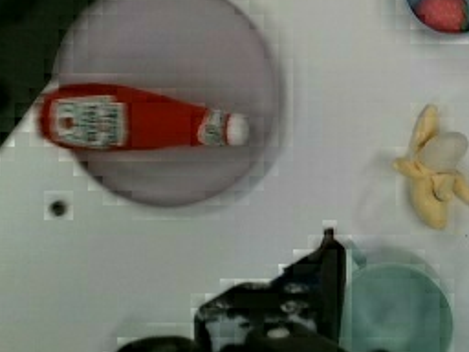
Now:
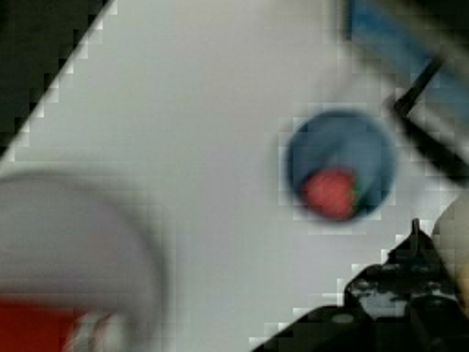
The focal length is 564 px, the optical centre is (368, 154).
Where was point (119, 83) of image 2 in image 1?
[21, 245]
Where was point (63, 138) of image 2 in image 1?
out of view
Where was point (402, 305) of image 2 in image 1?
on the gripper
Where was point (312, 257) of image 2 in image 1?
out of view
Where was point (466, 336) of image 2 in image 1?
on the gripper
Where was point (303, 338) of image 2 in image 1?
on the gripper
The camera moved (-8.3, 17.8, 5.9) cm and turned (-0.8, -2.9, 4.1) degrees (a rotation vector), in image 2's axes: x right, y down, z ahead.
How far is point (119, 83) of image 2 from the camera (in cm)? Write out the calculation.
In image 1: (21, 245)
Lens distortion: small
Without the rotation = (21, 245) rotated by (0.8, 2.9, -4.1) degrees = (67, 257)
Parallax in y = 257 - 83 = 174 px
Pixels from centre = 257 - 154 = 103 px
Depth = (focal length × move down - pixels from centre × move ahead) / parallax = (564 × 17.8 - 103 × 5.9) / 174 = (10039.2 - 607.7) / 174 = 9431.5 / 174 = 54.2 cm
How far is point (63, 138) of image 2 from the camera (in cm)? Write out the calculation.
In image 1: out of view, so can't triangulate
Depth by eye ≈ 53.9 cm
